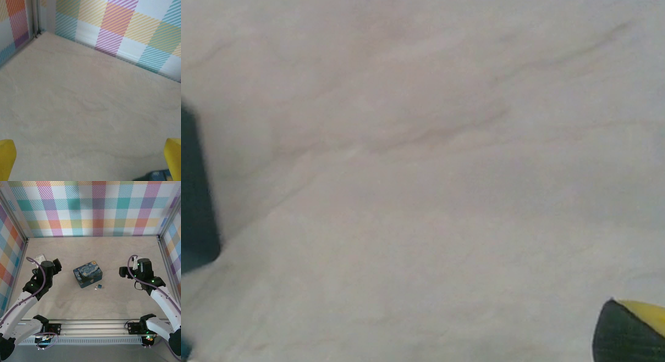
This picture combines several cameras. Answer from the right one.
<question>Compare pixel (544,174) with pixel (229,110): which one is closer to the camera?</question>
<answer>pixel (544,174)</answer>
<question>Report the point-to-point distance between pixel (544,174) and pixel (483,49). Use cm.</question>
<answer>9.5</answer>
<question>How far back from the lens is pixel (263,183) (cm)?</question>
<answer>31.1</answer>
